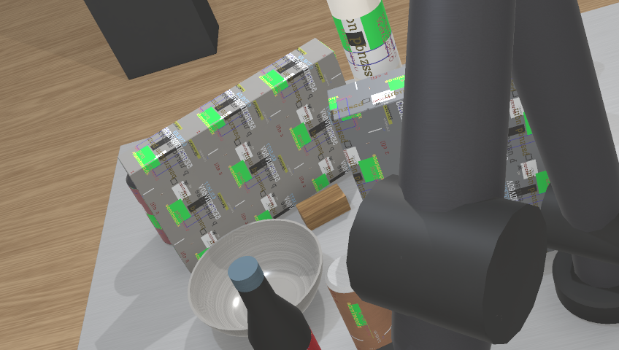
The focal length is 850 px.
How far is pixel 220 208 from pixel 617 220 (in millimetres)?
519

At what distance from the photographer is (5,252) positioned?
108.27 inches

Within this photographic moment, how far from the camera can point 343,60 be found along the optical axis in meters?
2.941

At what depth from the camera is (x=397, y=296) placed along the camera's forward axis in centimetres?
50.1

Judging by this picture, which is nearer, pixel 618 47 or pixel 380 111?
pixel 380 111

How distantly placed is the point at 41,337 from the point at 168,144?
5.096 ft

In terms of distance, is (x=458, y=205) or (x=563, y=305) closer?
(x=458, y=205)

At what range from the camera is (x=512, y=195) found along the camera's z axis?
925 millimetres

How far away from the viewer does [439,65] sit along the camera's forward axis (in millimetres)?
494

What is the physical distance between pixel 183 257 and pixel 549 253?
0.471 metres

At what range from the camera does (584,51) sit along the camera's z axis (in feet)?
2.158

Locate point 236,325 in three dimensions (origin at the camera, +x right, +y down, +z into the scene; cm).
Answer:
(-9.0, 18.5, 104.4)

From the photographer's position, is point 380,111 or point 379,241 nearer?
point 379,241

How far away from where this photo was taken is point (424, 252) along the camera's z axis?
48.1 cm

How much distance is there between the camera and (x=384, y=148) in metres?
0.868

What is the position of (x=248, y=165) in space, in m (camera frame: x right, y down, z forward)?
(-0.080, -0.013, 1.113)

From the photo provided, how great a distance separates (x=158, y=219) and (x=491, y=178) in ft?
2.187
